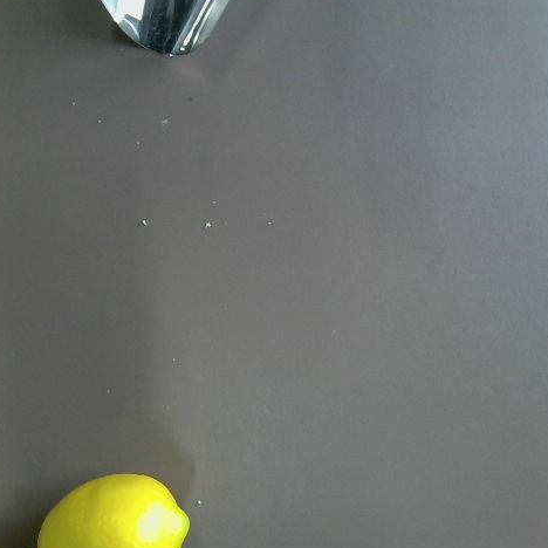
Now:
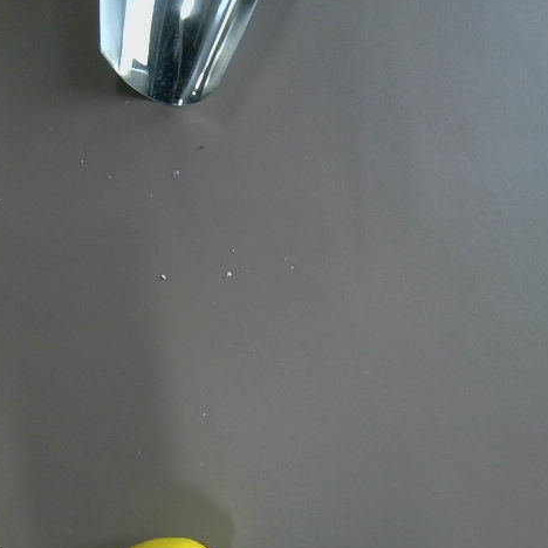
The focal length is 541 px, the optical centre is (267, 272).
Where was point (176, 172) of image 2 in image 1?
[163, 121]
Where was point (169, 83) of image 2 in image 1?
[163, 34]
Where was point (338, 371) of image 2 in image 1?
[307, 328]
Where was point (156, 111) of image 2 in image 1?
[148, 61]
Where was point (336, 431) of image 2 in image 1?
[300, 385]
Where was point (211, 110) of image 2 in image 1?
[201, 63]
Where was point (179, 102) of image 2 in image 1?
[171, 53]
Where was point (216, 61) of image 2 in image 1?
[209, 14]
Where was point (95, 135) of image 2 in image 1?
[87, 79]
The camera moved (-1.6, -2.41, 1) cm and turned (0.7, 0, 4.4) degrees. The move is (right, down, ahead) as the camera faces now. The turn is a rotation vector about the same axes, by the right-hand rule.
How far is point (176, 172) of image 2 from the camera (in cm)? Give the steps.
In image 1: (163, 121)
Lens distortion: small
Corrected for the turn = (163, 121) rotated by (-0.7, 0, -4.4) degrees = (152, 136)
Parallax in y = 136 - 172 = -36 px
Pixels from centre = 136 - 272 = -136 px
Depth = (focal length * move down - pixels from centre * move ahead) / parallax = (541 * (-2.41) - (-136) * 1) / (-36) = (-1303.81 - (-136)) / (-36) = -1167.81 / (-36) = 32.4 cm
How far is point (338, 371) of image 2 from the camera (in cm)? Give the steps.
In image 1: (307, 328)
Lens distortion: small
Corrected for the turn = (307, 328) rotated by (-0.7, 0, -4.4) degrees = (311, 331)
Parallax in y = 331 - 371 = -40 px
Pixels from centre = 331 - 272 = 59 px
Depth = (focal length * move down - pixels from centre * move ahead) / parallax = (541 * (-2.41) - 59 * 1) / (-40) = (-1303.81 - 59) / (-40) = -1362.81 / (-40) = 34.1 cm
